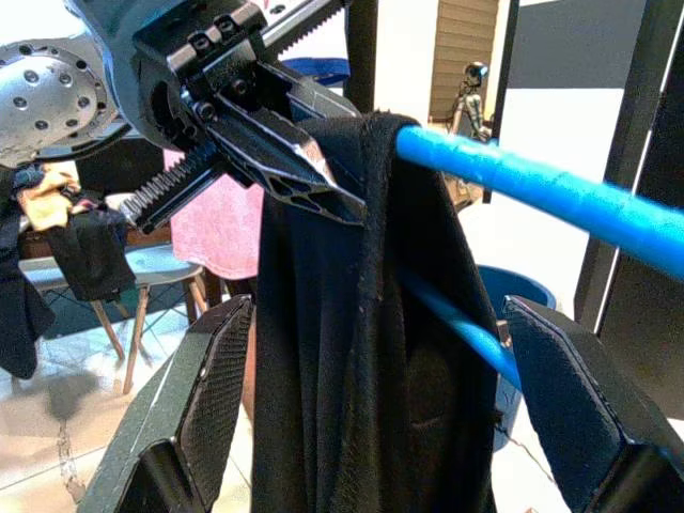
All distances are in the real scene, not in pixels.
distance from the spot at x=57, y=141 to the spot at x=173, y=410 is roughly 20.5 cm
The nearer to the camera, of the spot at x=131, y=469 and the spot at x=73, y=65, is the spot at x=131, y=469.
The camera sees the spot at x=271, y=50 at a depth of 14.8 cm.
The distance from the camera to the spot at x=34, y=335 is 99.3 cm.
